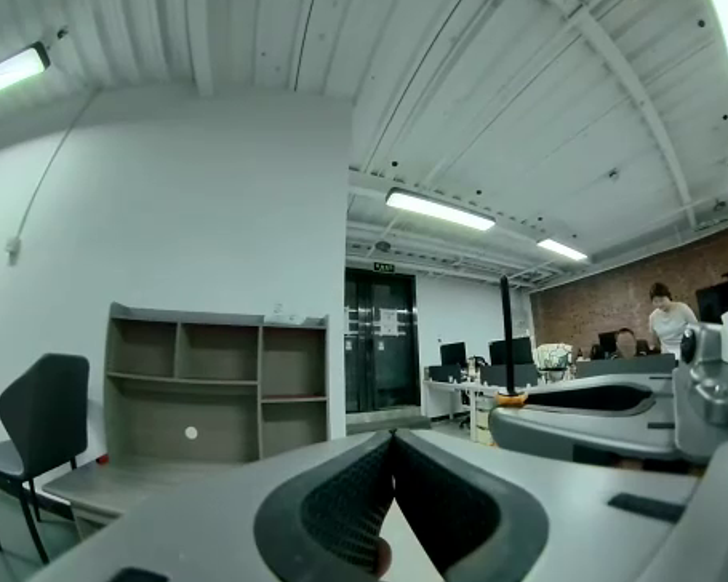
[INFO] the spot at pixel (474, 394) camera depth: 2.713 m.
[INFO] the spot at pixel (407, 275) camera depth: 4.311 m.
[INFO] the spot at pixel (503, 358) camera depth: 2.398 m.
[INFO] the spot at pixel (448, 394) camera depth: 3.678 m.
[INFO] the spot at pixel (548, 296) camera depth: 4.460 m.
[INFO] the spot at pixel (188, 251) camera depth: 0.972 m.
